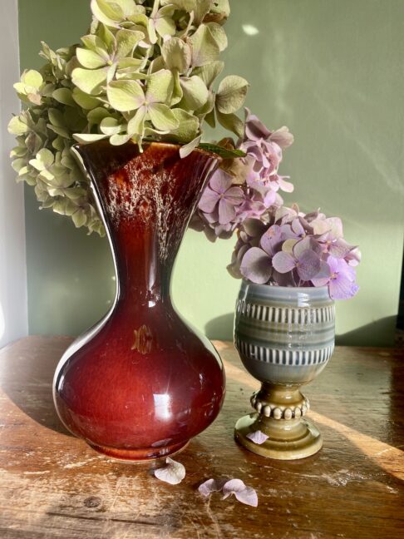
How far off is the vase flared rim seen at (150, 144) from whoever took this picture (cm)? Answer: 38.5 centimetres
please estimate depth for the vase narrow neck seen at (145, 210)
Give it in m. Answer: 0.405 metres
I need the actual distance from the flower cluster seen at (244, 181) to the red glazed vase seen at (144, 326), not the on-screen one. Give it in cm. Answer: 13.1 centimetres
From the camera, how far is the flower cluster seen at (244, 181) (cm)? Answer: 46.5 centimetres
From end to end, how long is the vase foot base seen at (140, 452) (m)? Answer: 0.065 metres
